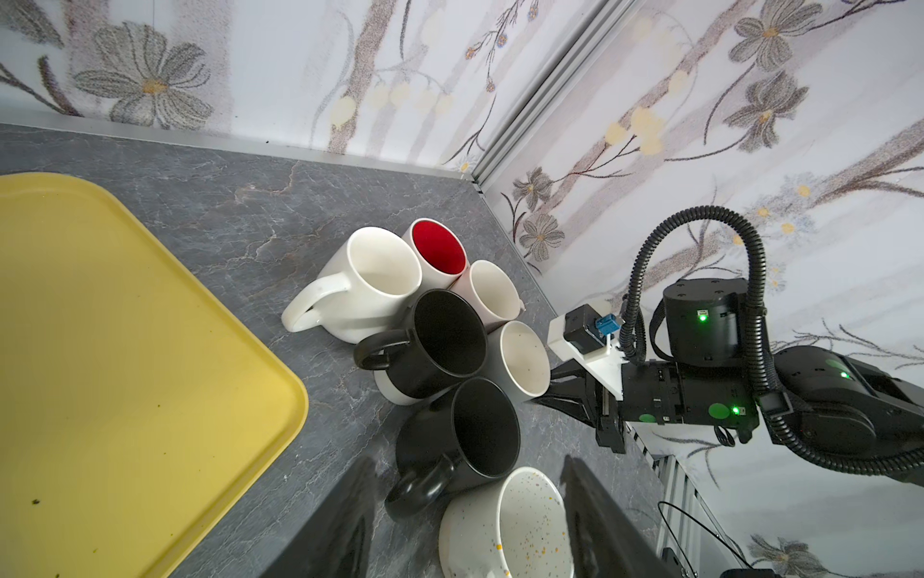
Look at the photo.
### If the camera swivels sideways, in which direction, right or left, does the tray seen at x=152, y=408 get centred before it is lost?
Left.

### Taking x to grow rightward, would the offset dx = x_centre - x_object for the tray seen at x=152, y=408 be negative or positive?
Positive.

